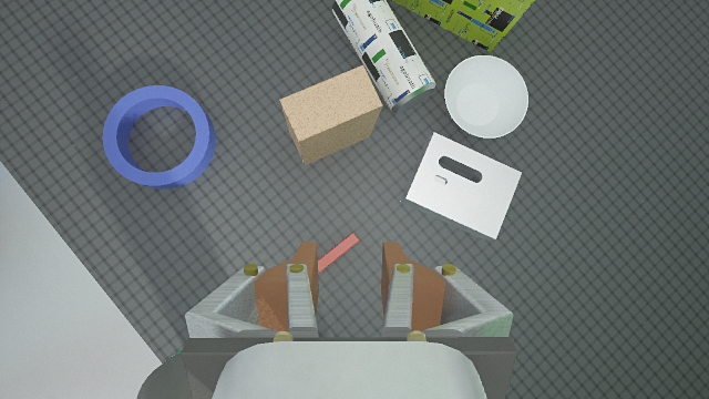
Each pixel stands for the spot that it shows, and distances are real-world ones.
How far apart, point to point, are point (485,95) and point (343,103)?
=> 0.19 meters.
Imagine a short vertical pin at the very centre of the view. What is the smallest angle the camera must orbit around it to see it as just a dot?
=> 8°.
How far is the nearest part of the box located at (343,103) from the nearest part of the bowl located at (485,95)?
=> 0.08 meters.
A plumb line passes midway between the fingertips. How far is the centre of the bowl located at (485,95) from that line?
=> 0.23 meters.
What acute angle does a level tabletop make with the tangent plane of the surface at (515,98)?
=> 52°.
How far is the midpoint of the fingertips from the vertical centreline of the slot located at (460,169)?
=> 0.16 meters.
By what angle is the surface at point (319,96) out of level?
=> 0°.
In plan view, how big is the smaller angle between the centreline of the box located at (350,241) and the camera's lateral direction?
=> 39°.
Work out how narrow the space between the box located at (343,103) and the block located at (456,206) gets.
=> 0.06 meters.
